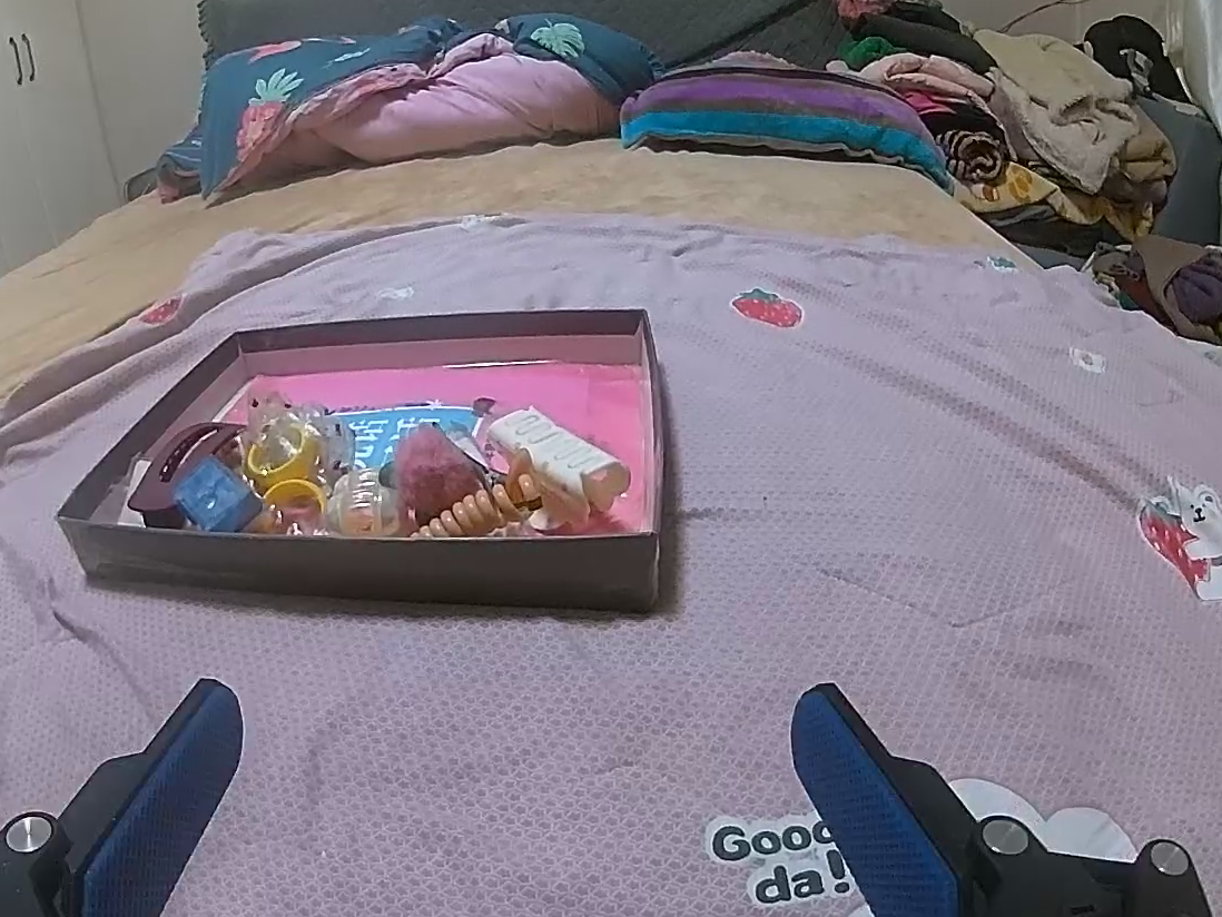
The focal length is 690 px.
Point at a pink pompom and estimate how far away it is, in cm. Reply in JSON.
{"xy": [439, 475], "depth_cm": 29.0}
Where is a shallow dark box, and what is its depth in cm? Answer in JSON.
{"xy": [574, 570], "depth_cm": 26.7}
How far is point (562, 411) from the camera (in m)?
0.408
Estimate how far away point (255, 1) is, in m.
1.774
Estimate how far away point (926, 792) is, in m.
0.073
